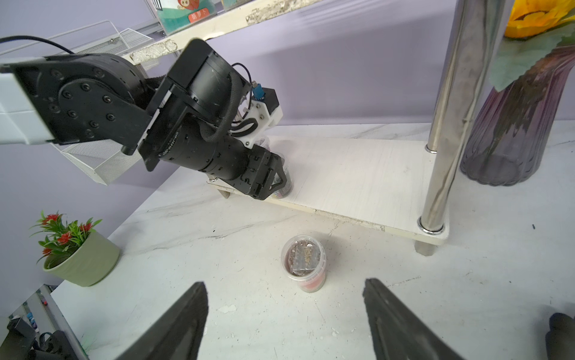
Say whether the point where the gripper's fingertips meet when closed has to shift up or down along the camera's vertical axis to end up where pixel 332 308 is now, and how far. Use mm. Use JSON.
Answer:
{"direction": "down", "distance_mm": 135}

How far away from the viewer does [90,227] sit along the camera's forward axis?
0.469 meters

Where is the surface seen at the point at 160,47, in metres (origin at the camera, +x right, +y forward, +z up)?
(-0.162, 0.264, 0.156)

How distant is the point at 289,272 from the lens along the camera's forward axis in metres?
0.299

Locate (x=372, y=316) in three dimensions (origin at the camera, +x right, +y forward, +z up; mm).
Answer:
(37, 85, -55)

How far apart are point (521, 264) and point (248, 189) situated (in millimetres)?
380

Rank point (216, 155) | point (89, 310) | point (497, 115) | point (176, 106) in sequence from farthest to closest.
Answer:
point (89, 310) > point (497, 115) > point (216, 155) > point (176, 106)

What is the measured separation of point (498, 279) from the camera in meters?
0.269

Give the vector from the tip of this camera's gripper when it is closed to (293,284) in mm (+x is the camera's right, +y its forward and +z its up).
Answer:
(15, 250, -123)

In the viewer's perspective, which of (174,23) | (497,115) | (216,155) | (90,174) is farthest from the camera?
(90,174)

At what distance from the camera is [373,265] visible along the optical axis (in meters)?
0.327

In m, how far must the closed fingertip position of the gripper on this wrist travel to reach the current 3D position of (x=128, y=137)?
0.181

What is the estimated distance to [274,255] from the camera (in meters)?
0.394

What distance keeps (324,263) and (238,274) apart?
0.186m

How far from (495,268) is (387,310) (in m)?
0.336

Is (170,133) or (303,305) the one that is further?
(303,305)

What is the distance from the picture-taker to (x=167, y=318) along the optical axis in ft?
0.241

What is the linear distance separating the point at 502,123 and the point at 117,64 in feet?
1.662

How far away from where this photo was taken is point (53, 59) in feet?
0.523

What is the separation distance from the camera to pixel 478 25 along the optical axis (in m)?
0.134

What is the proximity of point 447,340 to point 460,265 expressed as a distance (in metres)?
0.098

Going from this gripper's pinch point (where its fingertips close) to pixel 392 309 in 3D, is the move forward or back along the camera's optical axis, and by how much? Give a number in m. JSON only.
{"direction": "back", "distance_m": 0.023}

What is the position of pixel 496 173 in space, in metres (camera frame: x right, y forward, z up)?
(0.362, 0.343, 0.004)

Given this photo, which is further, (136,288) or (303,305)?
(136,288)

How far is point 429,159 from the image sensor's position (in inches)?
14.02

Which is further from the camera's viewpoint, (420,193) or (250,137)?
(420,193)
